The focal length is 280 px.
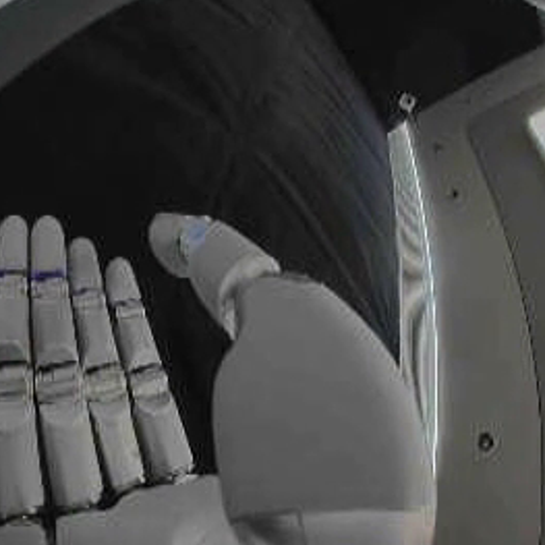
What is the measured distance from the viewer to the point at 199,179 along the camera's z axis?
2.533 feet

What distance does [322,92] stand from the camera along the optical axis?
1714mm

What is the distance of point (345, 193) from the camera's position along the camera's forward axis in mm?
1570

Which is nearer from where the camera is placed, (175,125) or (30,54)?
(30,54)

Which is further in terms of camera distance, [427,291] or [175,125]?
[427,291]

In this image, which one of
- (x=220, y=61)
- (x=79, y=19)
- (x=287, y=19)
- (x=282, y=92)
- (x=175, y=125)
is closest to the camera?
(x=79, y=19)

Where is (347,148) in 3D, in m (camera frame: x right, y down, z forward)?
(0.505, -0.647, 1.787)

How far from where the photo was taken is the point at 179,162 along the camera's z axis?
727 millimetres

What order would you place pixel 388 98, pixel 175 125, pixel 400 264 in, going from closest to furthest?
pixel 175 125
pixel 400 264
pixel 388 98

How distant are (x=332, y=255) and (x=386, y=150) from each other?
2000 mm

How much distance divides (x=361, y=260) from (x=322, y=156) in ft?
1.605

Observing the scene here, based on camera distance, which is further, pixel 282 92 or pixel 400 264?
pixel 400 264

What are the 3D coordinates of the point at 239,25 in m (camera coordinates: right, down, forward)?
(-0.100, -0.950, 1.167)

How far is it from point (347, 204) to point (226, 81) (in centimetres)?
85.2

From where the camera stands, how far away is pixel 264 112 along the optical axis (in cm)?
112.5

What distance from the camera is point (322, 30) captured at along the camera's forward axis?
219.8 cm

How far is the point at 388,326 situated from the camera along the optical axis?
1.718 metres

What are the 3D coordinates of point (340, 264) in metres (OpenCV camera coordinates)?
(0.325, -0.035, 1.333)

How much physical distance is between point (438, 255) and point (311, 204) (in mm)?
1292

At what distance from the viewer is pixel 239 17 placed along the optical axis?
1190 millimetres

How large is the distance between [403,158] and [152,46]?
2563 millimetres

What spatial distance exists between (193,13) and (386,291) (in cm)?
162.6

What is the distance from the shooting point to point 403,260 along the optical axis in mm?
2192
